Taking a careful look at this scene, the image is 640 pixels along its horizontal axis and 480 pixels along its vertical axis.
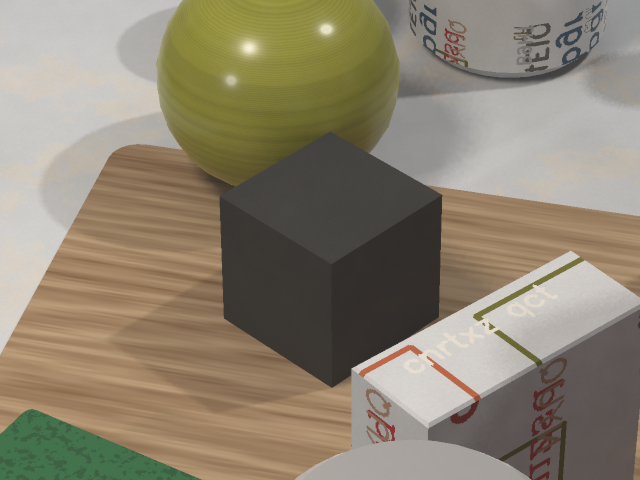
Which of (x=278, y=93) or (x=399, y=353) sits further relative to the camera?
(x=278, y=93)

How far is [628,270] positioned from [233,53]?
14.1cm

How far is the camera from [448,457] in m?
0.565

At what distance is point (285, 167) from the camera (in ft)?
2.555

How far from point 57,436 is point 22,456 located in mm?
12

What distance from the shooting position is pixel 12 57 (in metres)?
0.914

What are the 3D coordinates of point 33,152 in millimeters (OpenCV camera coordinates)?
(-96, -29, 868)

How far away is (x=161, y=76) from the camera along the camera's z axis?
82.4cm

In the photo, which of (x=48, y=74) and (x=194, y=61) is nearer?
(x=194, y=61)

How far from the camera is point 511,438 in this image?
2.126ft

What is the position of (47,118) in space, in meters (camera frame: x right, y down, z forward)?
(-0.093, -0.041, 0.884)

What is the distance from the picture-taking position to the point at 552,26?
885mm

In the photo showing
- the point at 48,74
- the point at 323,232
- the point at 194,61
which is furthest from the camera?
the point at 48,74

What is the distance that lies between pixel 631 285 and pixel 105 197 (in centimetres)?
17.4

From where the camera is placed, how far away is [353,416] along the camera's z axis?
0.649 meters

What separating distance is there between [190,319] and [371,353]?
59 millimetres

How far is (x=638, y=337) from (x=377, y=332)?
0.419 feet

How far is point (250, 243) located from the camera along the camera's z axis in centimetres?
76.7

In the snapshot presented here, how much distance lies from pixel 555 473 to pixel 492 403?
1.73 inches

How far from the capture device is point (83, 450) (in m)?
0.712

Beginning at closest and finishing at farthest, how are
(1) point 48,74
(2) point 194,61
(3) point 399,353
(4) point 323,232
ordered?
(3) point 399,353 → (4) point 323,232 → (2) point 194,61 → (1) point 48,74

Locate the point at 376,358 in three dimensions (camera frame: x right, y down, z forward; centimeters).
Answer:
(1.4, 2.9, 64.2)
